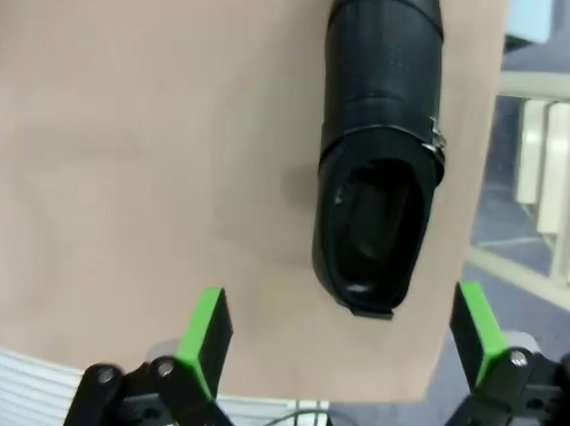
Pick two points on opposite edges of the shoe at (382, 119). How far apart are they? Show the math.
Real size ≈ 7.2 cm
Edge pixels: (324, 116), (438, 123)
Apparent size = √((438 - 324)² + (123 - 116)²) = 114 px
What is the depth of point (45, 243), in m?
0.309
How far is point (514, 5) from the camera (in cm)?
76.0
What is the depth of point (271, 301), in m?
0.346
